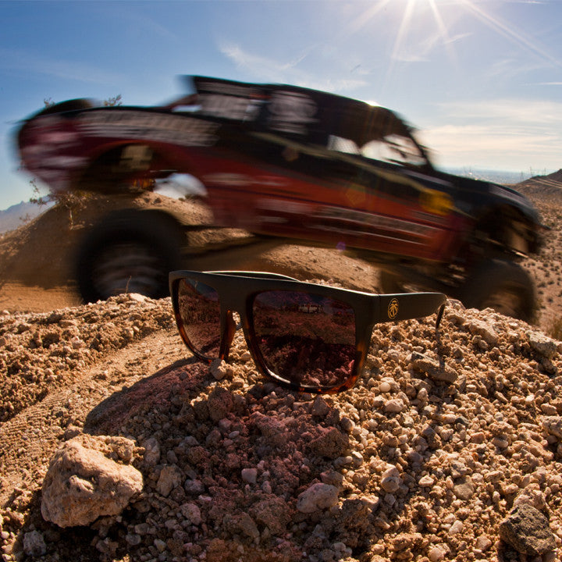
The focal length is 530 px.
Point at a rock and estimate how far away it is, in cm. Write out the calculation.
Position in the image: (86, 485)
Opposite edges: (42, 492), (141, 476)
Size in pixels = sqrt((141 - 42)**2 + (492 - 476)**2) = 100 px
True size ~ 4.0 cm
Depth = focal length * true size / size in pixels = 530 * 4.0 / 100 = 21.2 cm
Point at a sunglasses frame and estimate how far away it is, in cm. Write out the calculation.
Position in the image: (262, 282)
Opposite edges: (173, 307), (438, 321)
Size in pixels = sqrt((438 - 173)**2 + (321 - 307)**2) = 265 px
True size ~ 13.8 cm
Depth = focal length * true size / size in pixels = 530 * 13.8 / 265 = 27.6 cm
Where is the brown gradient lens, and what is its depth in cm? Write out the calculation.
Position in the image: (305, 337)
Opposite edges: (253, 302), (352, 368)
Size in pixels = sqrt((352 - 253)**2 + (368 - 302)**2) = 119 px
True size ~ 6.1 cm
Depth = focal length * true size / size in pixels = 530 * 6.1 / 119 = 27.2 cm
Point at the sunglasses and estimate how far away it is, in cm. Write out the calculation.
Position in the image: (289, 322)
Opposite edges: (174, 313), (436, 327)
Size in pixels = sqrt((436 - 174)**2 + (327 - 313)**2) = 262 px
True size ~ 13.6 cm
Depth = focal length * true size / size in pixels = 530 * 13.6 / 262 = 27.5 cm
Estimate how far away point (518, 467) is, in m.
0.25
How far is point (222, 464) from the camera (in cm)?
23.1
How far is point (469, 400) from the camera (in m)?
0.28
